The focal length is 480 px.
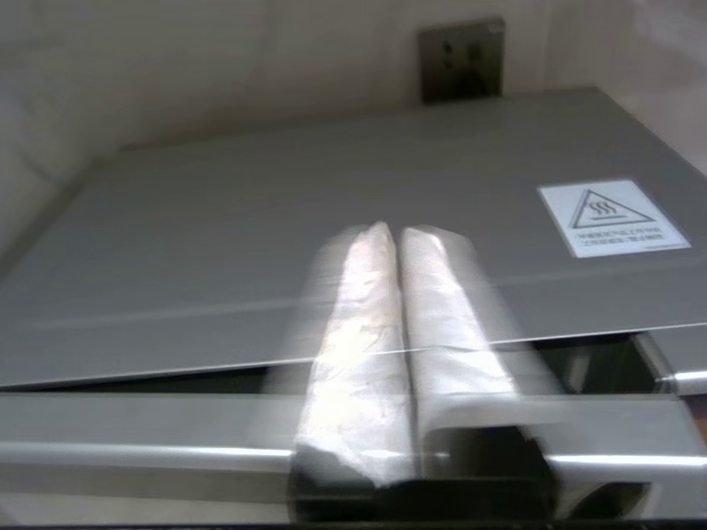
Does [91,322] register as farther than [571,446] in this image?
Yes

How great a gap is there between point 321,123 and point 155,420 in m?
0.453

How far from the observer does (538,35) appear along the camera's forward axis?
21.38 inches

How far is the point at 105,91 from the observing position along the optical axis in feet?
1.881

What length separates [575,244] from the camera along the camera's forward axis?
300 millimetres

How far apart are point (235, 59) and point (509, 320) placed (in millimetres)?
461

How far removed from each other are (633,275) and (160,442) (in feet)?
0.852

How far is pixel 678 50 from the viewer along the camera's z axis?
1.810 feet

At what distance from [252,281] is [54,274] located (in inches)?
6.42

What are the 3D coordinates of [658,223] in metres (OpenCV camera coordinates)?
(0.194, -0.026, 0.306)

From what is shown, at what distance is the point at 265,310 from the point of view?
284 mm

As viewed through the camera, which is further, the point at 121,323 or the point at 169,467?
the point at 121,323

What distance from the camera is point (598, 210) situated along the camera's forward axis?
0.330 m

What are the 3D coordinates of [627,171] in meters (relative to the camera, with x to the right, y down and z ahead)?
(0.209, -0.071, 0.367)

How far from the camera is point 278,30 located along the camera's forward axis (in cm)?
53.9

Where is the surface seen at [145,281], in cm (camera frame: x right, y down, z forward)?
(-14.3, 1.1, 33.0)

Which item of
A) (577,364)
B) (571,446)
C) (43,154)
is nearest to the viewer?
(571,446)

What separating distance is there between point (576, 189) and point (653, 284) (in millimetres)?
118

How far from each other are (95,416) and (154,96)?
0.459 m

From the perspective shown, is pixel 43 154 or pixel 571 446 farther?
pixel 43 154

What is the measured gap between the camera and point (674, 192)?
0.334 metres

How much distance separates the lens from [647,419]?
193 millimetres

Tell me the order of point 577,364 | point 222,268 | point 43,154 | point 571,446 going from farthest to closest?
point 43,154, point 222,268, point 577,364, point 571,446
